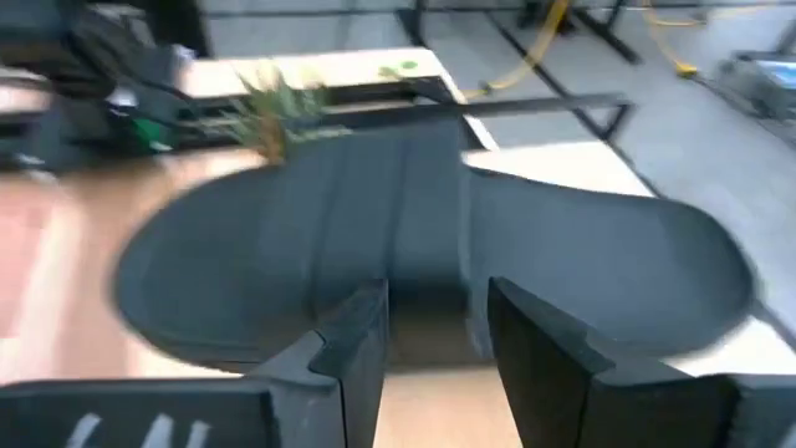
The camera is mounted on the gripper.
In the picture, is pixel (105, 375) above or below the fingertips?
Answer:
Below.
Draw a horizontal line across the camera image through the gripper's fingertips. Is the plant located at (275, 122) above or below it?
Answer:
Above.
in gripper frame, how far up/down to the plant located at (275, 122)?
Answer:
Up by 2.0 centimetres.
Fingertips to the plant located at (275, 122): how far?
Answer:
25.0 centimetres.
